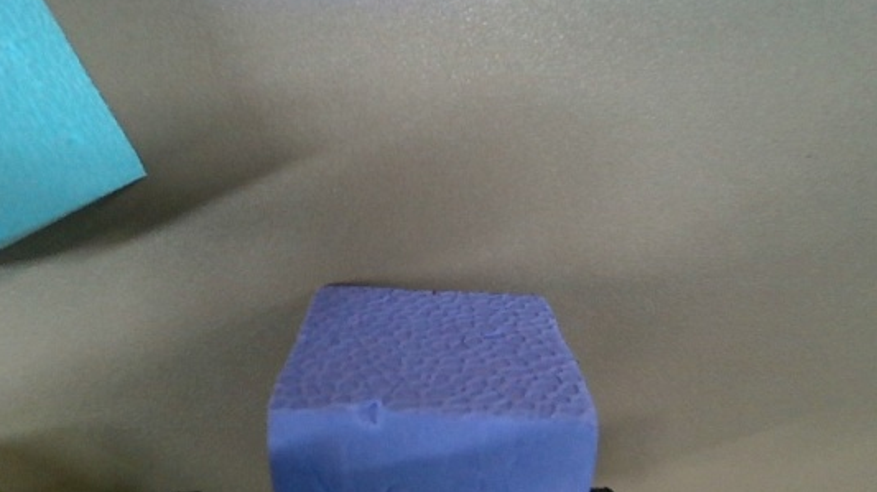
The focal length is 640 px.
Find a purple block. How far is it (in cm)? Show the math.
Location: (431, 468)
Opposite edges: (272, 472), (593, 472)
Span in the image = 593 - 272 = 321 px
True span ≈ 5.8 cm
Distance from the camera = focal length * true span / span in the image = 640 * 5.8 / 321 = 11.6 cm
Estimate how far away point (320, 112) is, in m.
0.149
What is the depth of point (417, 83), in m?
0.147
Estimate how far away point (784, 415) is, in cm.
17.7
